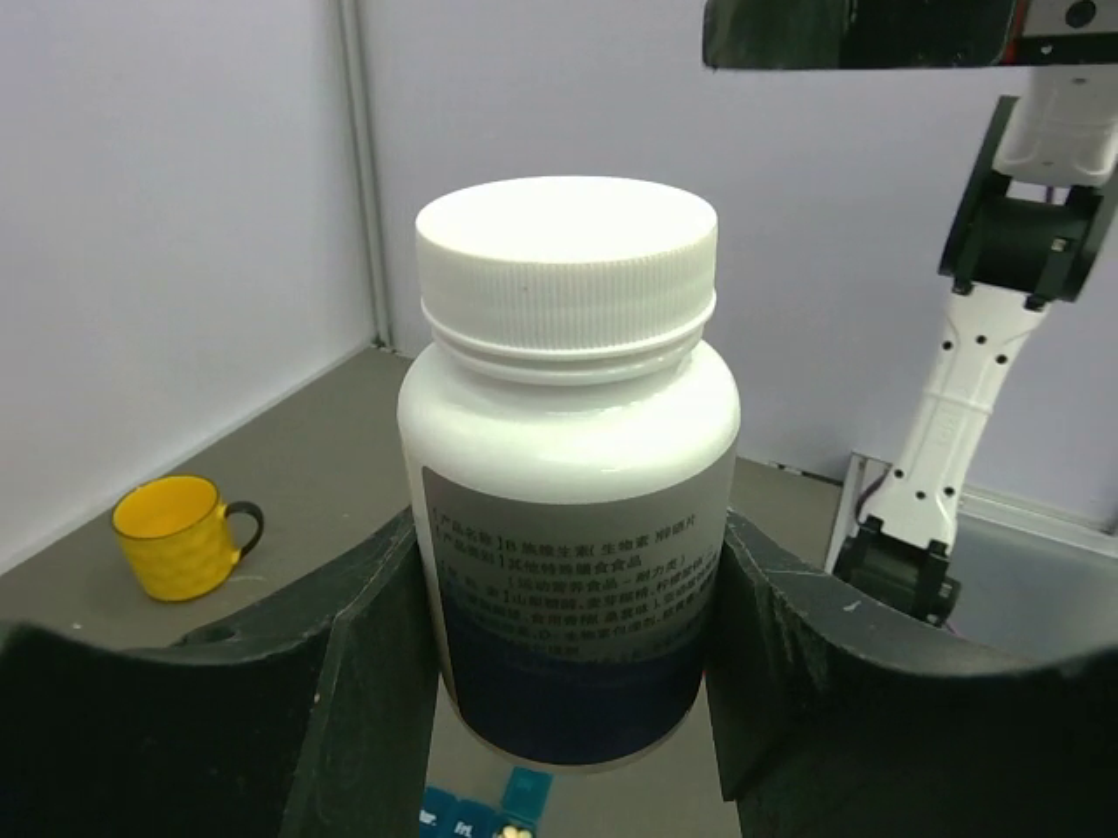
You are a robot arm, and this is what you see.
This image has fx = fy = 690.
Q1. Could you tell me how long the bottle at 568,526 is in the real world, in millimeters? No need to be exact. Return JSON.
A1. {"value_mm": 92}

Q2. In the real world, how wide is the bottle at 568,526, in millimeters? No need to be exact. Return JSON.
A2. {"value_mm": 45}

